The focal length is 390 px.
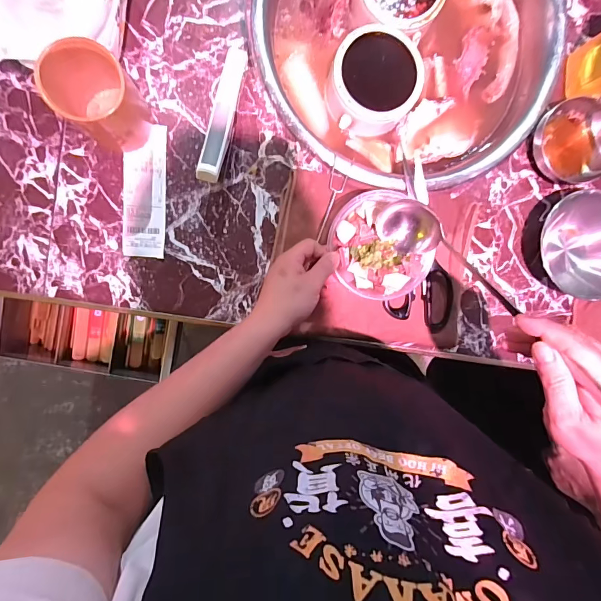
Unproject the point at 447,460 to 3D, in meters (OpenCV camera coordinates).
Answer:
(0.103, 0.112, 0.274)

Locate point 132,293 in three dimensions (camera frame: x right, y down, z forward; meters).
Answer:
(-0.235, -0.009, 0.547)

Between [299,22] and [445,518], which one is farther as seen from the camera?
[299,22]

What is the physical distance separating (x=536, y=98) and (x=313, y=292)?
1.519 feet

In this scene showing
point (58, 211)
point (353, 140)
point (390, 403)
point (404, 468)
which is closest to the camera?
point (404, 468)

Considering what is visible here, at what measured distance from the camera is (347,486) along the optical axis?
0.783 feet

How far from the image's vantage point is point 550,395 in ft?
1.025

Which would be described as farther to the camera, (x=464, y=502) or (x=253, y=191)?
(x=253, y=191)

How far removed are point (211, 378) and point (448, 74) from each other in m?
0.569

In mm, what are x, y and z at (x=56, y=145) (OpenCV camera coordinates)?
(-325, -207, 521)

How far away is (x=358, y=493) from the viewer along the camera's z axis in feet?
0.782

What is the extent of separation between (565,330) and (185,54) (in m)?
0.551

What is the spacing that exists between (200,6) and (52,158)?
28.3 cm

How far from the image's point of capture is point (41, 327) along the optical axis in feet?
2.229

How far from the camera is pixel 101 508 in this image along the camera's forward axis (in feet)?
1.003

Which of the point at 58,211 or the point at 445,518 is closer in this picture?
the point at 445,518

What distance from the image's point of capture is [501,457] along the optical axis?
0.313 m

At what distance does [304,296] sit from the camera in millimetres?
441

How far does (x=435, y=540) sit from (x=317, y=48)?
62.3 centimetres

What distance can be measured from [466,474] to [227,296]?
0.385 meters

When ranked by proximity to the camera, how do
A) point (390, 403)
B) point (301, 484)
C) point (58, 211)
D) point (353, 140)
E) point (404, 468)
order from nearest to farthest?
point (301, 484), point (404, 468), point (390, 403), point (58, 211), point (353, 140)

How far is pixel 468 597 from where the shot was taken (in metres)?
0.203

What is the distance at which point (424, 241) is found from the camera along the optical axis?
46.5 cm
